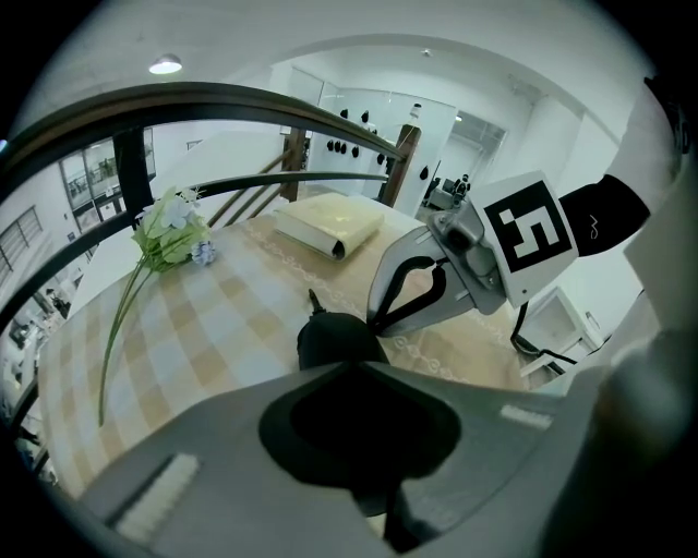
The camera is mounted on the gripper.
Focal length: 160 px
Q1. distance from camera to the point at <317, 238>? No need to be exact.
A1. 26 cm.

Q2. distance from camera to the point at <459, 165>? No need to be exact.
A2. 333 cm.

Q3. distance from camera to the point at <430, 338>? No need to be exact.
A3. 20 cm.

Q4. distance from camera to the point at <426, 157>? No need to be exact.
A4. 243 cm.

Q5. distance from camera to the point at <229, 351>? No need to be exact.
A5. 13 cm.

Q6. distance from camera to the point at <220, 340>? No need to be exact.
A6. 13 cm.

